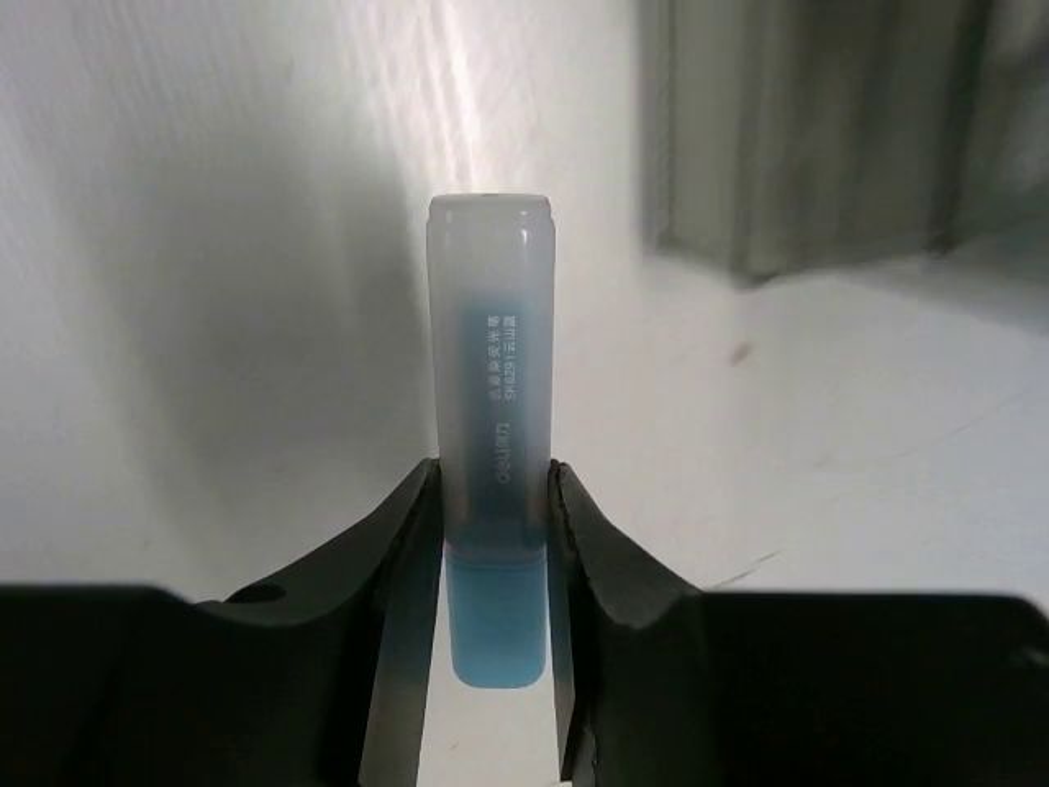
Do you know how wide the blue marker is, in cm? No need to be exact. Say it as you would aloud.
two centimetres
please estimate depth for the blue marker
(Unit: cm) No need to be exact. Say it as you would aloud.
eleven centimetres
